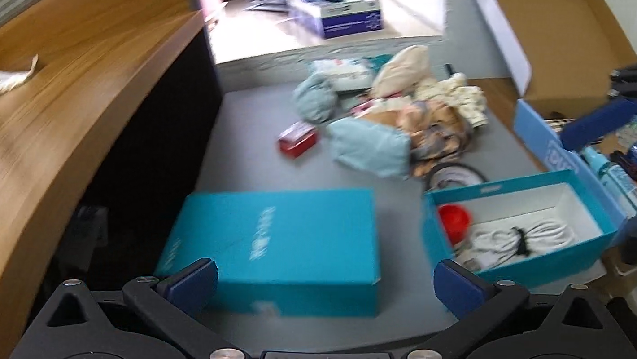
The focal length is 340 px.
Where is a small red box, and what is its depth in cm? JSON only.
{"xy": [297, 139], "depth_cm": 39.6}
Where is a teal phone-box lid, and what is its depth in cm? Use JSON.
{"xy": [286, 252], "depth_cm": 22.9}
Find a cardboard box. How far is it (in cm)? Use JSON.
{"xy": [521, 202], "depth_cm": 28.0}
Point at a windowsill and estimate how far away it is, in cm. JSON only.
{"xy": [242, 33], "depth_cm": 69.1}
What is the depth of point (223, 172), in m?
0.395
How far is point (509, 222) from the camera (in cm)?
28.6
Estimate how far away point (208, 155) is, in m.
0.427
